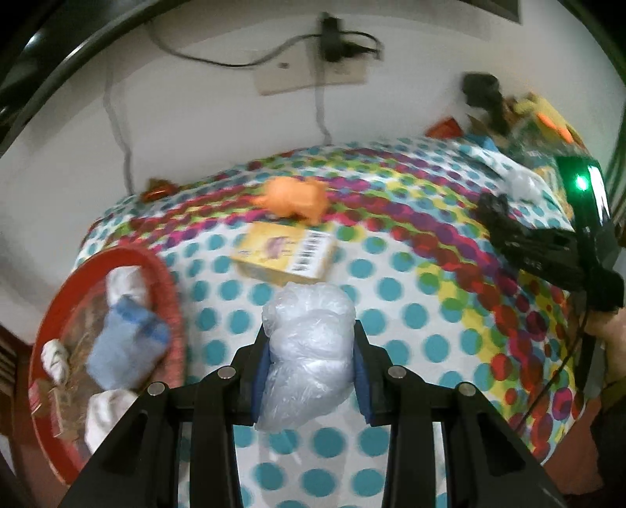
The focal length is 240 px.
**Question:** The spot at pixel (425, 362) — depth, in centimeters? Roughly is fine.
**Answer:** 17cm

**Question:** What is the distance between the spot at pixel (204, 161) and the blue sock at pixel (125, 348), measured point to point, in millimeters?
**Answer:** 329mm

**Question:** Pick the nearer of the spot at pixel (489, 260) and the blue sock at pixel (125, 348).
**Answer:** the blue sock at pixel (125, 348)

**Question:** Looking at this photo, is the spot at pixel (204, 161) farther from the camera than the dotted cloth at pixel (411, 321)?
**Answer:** yes

